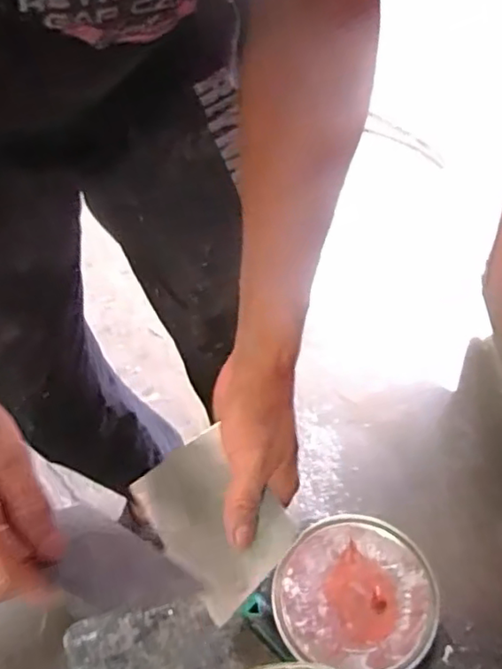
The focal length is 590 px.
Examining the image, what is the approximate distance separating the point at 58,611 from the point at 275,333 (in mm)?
801

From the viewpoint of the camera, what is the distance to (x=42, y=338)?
625 mm

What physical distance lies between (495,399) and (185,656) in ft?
2.74

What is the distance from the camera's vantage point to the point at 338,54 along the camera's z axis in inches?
15.32

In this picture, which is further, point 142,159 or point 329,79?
point 142,159

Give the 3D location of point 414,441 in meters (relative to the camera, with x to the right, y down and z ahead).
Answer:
(0.319, 0.209, 1.115)

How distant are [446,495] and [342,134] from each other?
82.6 centimetres

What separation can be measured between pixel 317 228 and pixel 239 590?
0.25 m

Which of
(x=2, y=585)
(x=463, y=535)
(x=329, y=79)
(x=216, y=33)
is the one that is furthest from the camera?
(x=463, y=535)

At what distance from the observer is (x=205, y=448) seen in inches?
16.65

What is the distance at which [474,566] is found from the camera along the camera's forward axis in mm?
947

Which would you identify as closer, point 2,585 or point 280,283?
point 2,585

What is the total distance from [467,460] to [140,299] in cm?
79.5

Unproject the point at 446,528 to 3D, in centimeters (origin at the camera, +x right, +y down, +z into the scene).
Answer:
(34.8, 34.6, 99.9)

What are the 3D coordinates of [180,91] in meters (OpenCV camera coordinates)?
(-0.056, -0.195, 0.514)

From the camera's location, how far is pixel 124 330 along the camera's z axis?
1.36m

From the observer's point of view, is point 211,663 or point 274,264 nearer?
point 274,264

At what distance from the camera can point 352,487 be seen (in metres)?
1.05

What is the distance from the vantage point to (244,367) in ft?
1.38

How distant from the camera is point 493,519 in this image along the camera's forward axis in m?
1.00

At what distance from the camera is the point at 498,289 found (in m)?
1.15

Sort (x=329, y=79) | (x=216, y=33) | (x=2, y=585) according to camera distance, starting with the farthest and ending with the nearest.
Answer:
1. (x=216, y=33)
2. (x=329, y=79)
3. (x=2, y=585)

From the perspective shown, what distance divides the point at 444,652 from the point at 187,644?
0.24 meters
